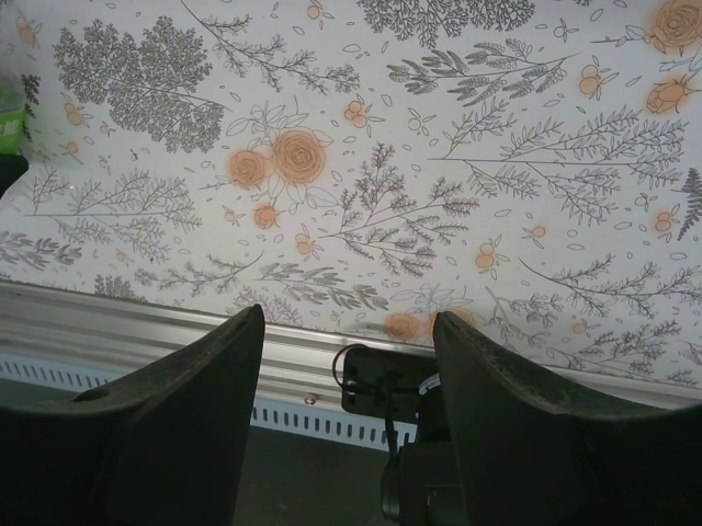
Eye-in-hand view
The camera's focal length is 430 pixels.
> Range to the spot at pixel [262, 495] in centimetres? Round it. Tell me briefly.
The spot at pixel [262, 495] sits about 50 centimetres away.
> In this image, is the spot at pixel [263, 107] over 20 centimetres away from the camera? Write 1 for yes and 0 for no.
1
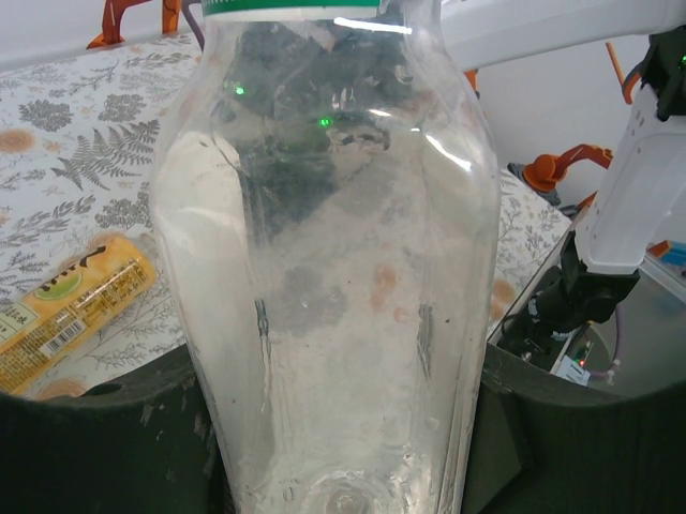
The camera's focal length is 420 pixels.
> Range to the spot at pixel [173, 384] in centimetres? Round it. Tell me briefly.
The spot at pixel [173, 384] sits about 7 centimetres away.
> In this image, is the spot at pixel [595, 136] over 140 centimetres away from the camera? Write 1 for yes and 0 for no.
0
